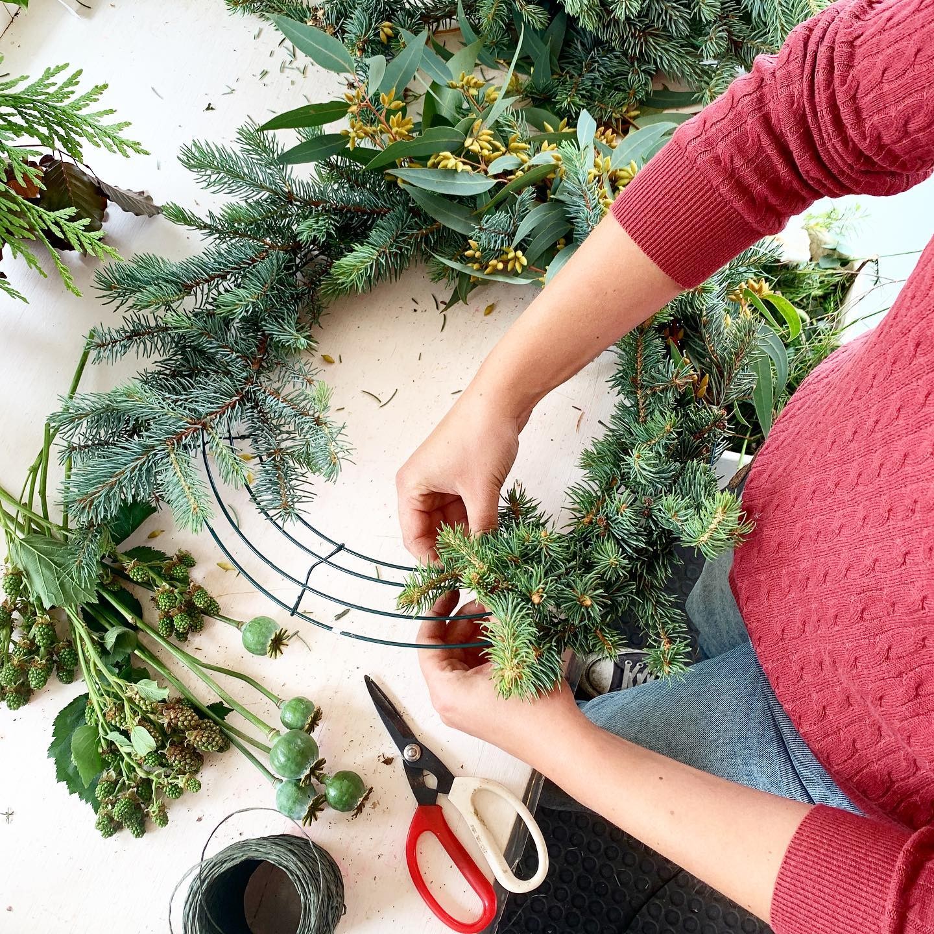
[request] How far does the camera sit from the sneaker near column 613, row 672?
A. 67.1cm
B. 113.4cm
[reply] B
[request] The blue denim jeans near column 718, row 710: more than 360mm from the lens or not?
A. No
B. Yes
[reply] B
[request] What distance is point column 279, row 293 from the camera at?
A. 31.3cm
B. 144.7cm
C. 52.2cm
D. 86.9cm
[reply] D
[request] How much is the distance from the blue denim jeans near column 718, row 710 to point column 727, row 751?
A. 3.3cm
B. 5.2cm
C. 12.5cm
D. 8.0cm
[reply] A
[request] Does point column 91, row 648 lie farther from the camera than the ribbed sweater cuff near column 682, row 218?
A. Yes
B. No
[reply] A
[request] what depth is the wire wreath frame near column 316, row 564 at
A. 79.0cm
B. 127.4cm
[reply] A
